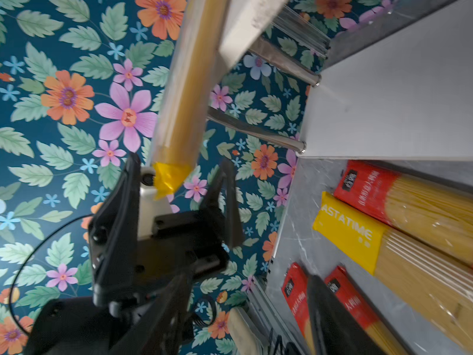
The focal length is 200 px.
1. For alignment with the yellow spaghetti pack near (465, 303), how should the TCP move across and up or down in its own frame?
right 249 millimetres, then down 138 millimetres
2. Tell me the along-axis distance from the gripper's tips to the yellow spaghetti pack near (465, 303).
72 millimetres
